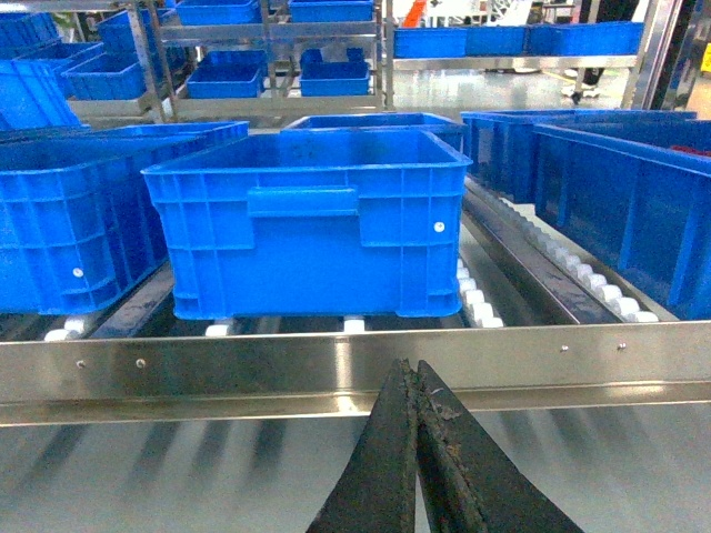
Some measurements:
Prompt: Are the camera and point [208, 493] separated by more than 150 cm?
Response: No

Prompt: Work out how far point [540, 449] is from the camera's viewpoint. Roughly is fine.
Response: Around 75 cm

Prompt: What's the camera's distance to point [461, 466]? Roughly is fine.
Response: Around 7 cm

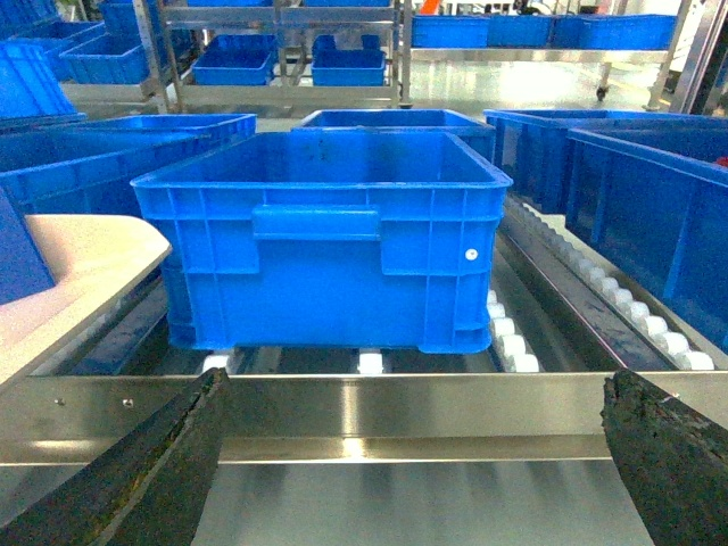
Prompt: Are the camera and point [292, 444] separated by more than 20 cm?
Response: Yes

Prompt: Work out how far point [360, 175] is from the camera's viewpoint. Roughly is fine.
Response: Around 79 cm

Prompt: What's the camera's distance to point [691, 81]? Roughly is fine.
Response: Around 100 cm

